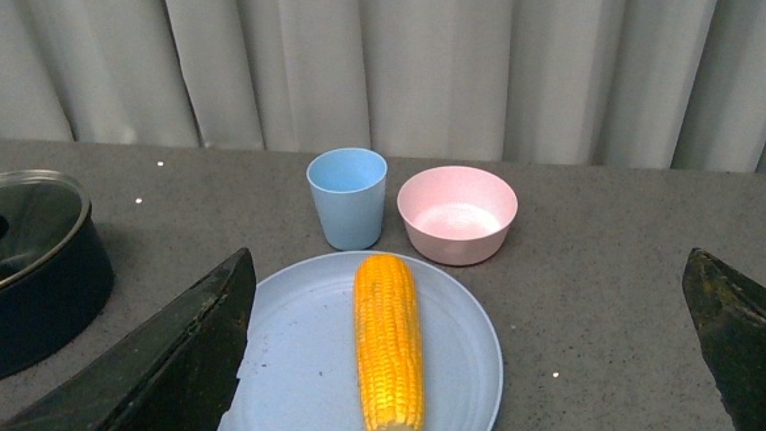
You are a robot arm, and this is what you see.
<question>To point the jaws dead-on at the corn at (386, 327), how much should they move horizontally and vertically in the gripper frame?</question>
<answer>0.030 m left; 0.242 m down</answer>
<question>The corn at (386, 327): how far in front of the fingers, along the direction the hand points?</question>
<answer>0.192 m</answer>
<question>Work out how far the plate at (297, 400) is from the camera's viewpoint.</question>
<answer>0.387 m</answer>
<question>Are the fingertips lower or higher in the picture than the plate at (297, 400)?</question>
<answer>higher</answer>
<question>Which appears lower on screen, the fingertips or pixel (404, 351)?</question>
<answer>pixel (404, 351)</answer>
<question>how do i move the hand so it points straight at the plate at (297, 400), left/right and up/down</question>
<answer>0.097 m left; 0.289 m down</answer>
